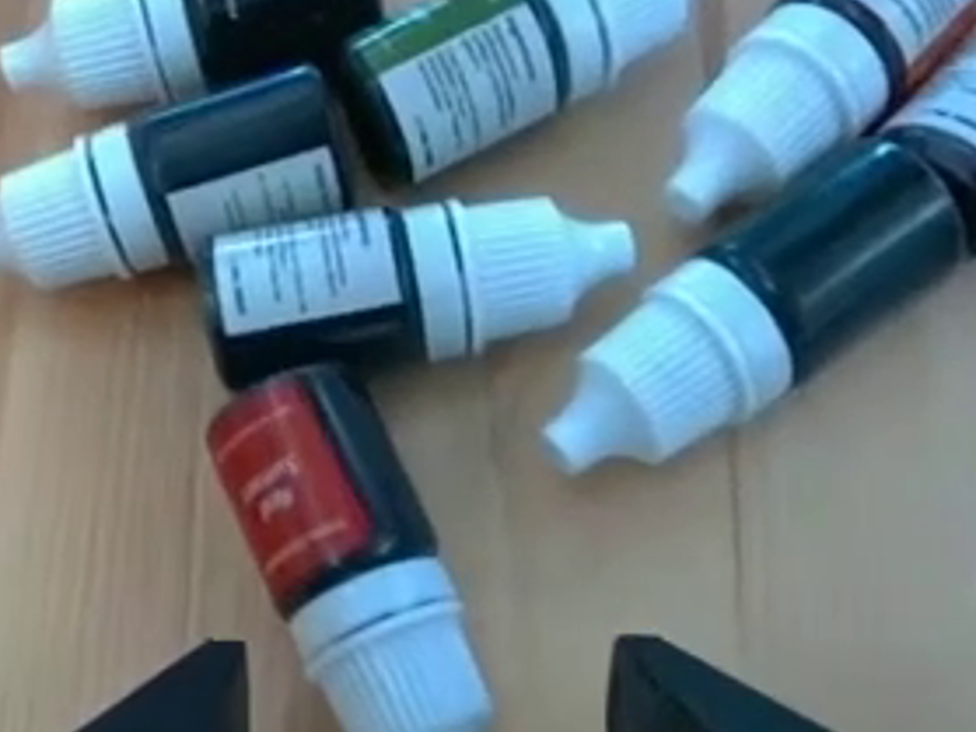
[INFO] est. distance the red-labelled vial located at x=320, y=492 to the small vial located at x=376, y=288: 23 millimetres.
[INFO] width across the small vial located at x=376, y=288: 16 millimetres.
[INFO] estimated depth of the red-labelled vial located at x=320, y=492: 115 millimetres.
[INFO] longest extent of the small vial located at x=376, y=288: 48 millimetres.
